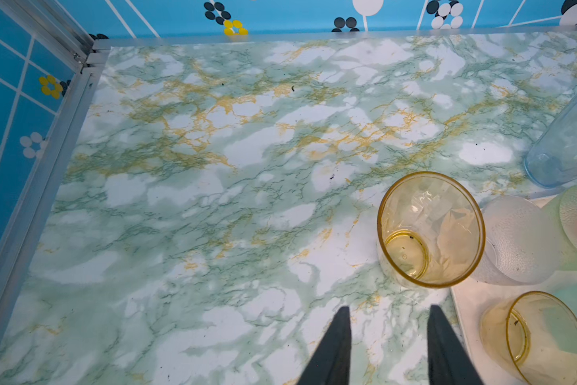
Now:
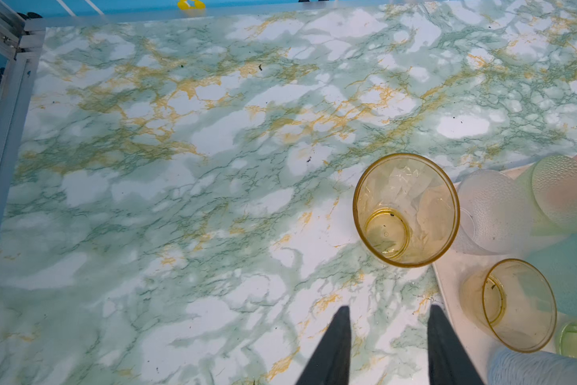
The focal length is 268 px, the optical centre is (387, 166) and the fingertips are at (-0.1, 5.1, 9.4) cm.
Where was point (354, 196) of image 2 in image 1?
[378, 212]
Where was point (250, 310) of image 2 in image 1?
[264, 323]
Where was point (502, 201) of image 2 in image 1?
[528, 230]
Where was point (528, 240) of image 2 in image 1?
[555, 275]
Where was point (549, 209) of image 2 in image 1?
out of view
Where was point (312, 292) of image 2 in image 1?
[326, 311]
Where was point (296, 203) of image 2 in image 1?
[317, 219]
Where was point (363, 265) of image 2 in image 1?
[379, 287]
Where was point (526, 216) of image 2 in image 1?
[553, 247]
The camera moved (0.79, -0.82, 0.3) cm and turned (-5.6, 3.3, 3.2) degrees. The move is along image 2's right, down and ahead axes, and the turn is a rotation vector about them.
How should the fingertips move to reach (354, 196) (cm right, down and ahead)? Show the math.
Match in image 1: (378, 212)
Lens distortion: small
With the camera's turn undone = (378, 212) rotated by (5.6, -3.3, -3.2) degrees = (365, 186)
Shift in x = 365 − 354 = 11 px
Pixels from centre = 365 − 387 = -22 px
Depth = (focal length × move right − pixels from centre × move ahead) ÷ shift = (268 × 0.79 − (-22) × 0.3) ÷ 11 = (211.72 − (-6.6)) ÷ 11 = 218.32 ÷ 11 = 19.8 cm
Right of the camera = (x − centre x) × depth ÷ focal length = (354 − 387) × 19.8 ÷ 268 = -2.4 cm
Down from the camera = (y − centre y) × depth ÷ focal length = (196 − 166) × 19.8 ÷ 268 = 2.2 cm
From the fingertips = (right, down, depth) − fingertips = (-2.4, 2.2, 19.8) − (-0.1, 5.1, 9.4) = (-2.3, -2.9, 10.4) cm
Would the fingertips close on that exact spot? no
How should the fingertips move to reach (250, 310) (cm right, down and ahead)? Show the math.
Match in image 1: (264, 323)
Lens distortion: small, but non-square pixels can throw off triangulation
Depth ≈ 28.4 cm
Right of the camera ≈ -14.7 cm
Down from the camera ≈ 14.3 cm
From the fingertips = (right, down, depth) − fingertips = (-14.7, 14.3, 28.4) − (-0.1, 5.1, 9.4) = (-14.6, 9.2, 19.0) cm
Would the fingertips close on that exact spot? no
